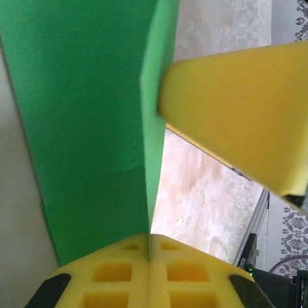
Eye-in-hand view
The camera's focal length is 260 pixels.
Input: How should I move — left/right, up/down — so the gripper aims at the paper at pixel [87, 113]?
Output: Left: 0.021 m; up: 0.046 m
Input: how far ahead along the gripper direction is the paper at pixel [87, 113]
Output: 0.014 m
